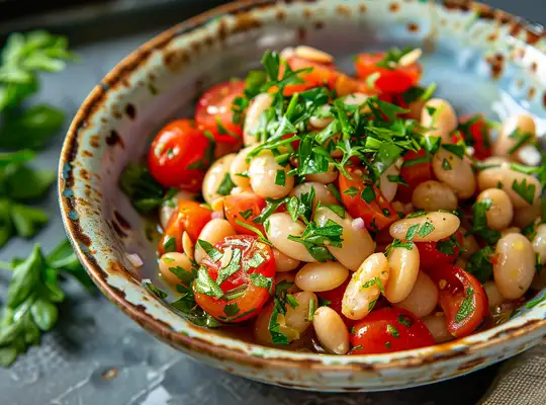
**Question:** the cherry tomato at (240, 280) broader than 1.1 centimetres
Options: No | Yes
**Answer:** Yes

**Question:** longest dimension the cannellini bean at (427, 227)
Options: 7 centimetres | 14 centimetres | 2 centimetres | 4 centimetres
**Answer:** 2 centimetres

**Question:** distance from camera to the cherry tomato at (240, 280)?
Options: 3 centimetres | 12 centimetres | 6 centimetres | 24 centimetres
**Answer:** 24 centimetres

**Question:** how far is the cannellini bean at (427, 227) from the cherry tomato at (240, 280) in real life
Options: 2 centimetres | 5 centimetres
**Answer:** 5 centimetres

